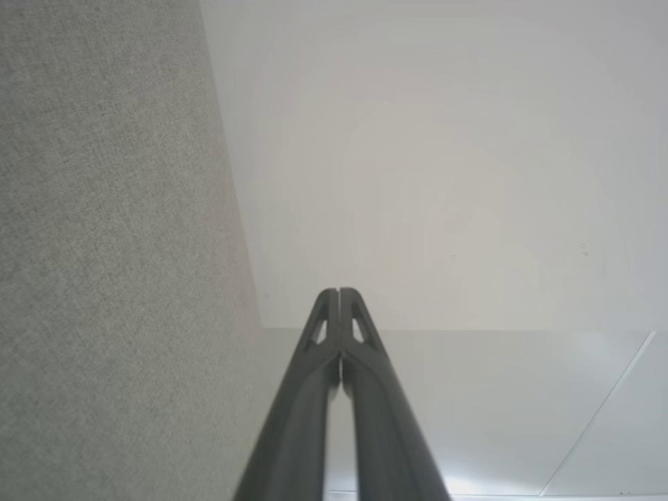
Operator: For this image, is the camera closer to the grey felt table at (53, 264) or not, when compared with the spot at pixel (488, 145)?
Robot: yes
